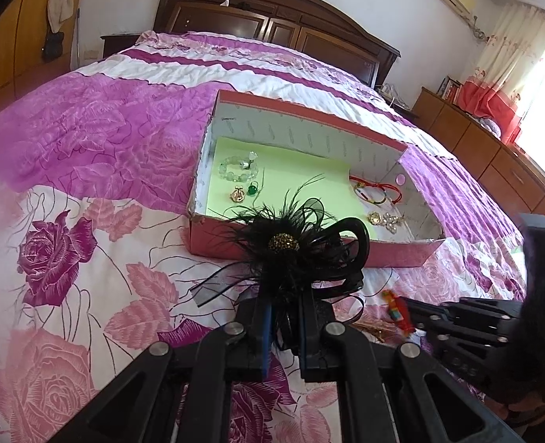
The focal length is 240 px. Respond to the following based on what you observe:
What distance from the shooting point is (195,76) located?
529 millimetres

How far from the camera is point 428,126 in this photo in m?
1.78

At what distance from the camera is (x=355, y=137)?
0.30 meters

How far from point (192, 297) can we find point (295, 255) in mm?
88

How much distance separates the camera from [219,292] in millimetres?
170

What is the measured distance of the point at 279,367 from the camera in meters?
0.14

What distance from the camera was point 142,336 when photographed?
12.3cm

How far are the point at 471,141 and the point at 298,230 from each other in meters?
2.05

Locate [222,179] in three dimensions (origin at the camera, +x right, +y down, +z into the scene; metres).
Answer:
(-0.056, -0.047, 0.263)

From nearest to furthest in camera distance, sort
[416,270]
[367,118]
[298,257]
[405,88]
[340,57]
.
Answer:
[298,257] < [416,270] < [367,118] < [340,57] < [405,88]

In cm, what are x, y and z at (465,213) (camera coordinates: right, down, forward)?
(45.6, -1.9, 43.9)

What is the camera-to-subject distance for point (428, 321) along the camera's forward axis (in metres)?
0.14

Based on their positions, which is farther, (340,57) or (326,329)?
(340,57)

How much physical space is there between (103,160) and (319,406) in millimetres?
311

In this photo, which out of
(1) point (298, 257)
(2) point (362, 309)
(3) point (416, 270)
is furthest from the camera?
(3) point (416, 270)

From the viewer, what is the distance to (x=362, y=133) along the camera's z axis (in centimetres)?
28.9

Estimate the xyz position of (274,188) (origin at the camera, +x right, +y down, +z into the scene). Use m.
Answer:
(0.002, -0.038, 0.278)

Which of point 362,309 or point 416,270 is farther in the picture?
point 416,270

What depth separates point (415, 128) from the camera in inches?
38.66

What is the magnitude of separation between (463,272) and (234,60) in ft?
3.42

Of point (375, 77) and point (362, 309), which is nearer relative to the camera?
point (362, 309)

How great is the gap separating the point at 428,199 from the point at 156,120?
0.48 m

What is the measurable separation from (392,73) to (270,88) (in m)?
1.90
